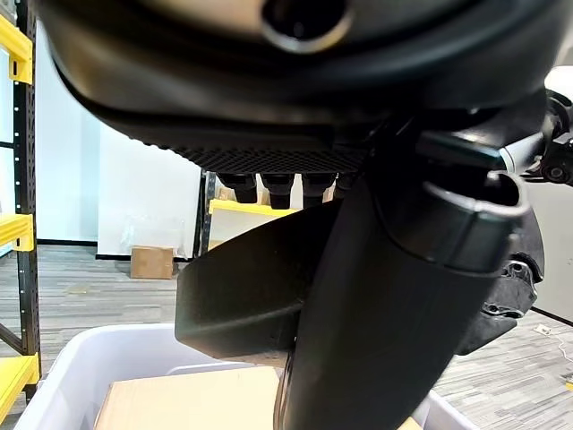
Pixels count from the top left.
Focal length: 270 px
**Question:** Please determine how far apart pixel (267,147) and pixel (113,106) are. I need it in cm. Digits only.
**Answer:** 3.0

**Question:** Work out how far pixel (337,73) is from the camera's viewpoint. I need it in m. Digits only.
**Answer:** 0.045

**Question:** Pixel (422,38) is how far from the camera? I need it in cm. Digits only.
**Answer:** 4.0

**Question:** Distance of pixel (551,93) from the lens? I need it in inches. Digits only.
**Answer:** 8.0

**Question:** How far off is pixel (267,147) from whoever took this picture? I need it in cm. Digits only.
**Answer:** 6.2

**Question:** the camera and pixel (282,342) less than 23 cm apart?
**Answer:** Yes.

